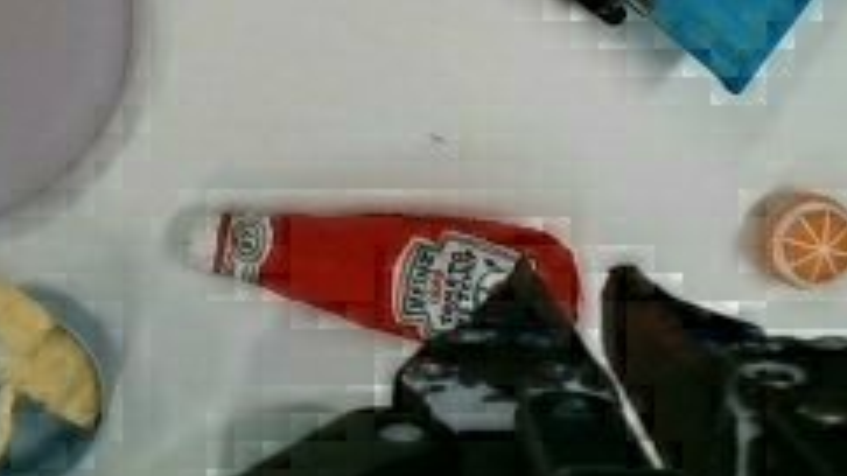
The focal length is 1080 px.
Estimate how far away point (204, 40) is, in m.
0.469
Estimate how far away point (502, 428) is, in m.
0.111
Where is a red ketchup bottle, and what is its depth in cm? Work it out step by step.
Pixel: (400, 271)
Edges: (383, 215), (383, 330)
Apparent span = 330 - 215 = 115 px
Actual span: about 4.7 cm
Depth = focal length * actual span / apparent span = 1080 * 4.7 / 115 = 44.1 cm
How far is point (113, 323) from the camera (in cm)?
46.3
